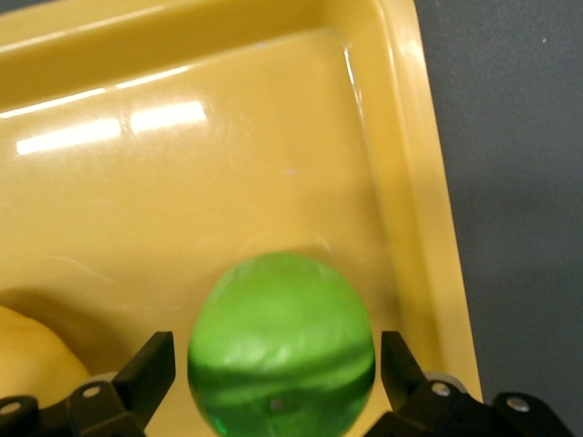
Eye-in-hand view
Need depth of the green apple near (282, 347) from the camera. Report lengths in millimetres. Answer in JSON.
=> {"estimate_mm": 120}
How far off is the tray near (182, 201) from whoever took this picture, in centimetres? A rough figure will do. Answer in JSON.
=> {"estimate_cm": 17}
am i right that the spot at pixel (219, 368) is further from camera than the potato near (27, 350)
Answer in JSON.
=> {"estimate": false}
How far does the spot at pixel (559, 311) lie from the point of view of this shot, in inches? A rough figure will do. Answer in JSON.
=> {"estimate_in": 7}
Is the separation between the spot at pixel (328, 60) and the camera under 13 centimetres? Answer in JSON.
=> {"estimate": false}
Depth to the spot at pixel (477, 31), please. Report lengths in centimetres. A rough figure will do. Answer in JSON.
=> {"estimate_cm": 16}
